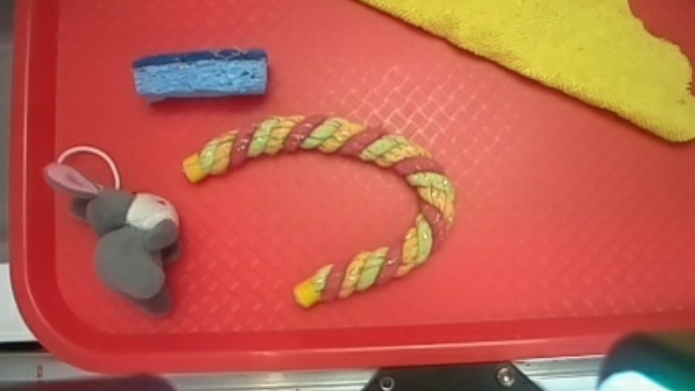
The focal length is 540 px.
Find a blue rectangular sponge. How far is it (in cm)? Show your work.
Position in the image: (201, 76)
Edges: (133, 79), (268, 70)
Size in the image = sqrt((268 - 133)**2 + (79 - 70)**2) = 135 px
True size ~ 6.8 cm
Depth = focal length * true size / size in the image = 540 * 6.8 / 135 = 27.2 cm
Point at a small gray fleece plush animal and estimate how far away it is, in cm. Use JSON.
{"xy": [130, 240], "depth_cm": 25.4}
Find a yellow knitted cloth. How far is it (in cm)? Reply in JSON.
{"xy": [536, 9], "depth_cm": 29.3}
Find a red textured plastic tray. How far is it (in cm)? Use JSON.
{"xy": [400, 331], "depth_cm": 28.8}
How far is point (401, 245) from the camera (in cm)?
28.4
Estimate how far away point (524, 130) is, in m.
0.298
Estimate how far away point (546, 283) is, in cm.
29.4
